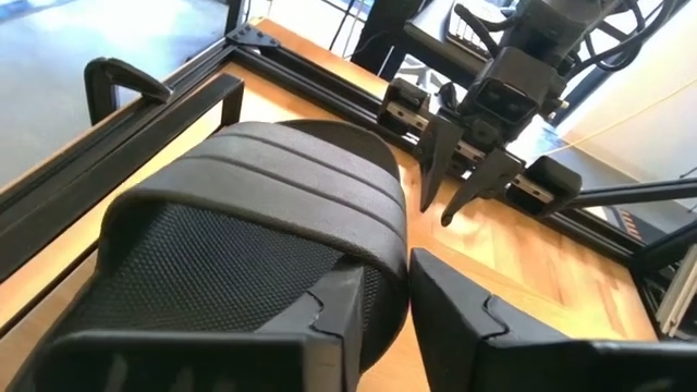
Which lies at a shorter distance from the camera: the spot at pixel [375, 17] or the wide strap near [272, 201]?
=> The wide strap near [272, 201]
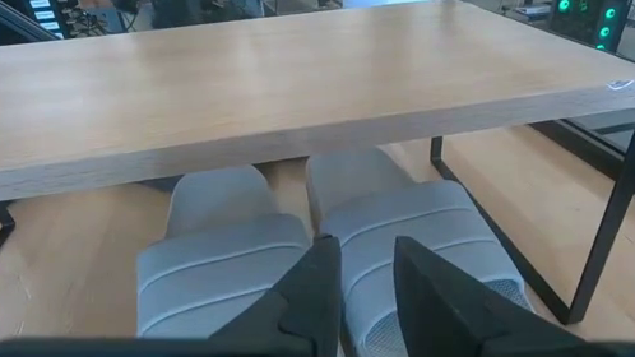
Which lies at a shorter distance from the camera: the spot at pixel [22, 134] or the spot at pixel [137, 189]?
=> The spot at pixel [22, 134]
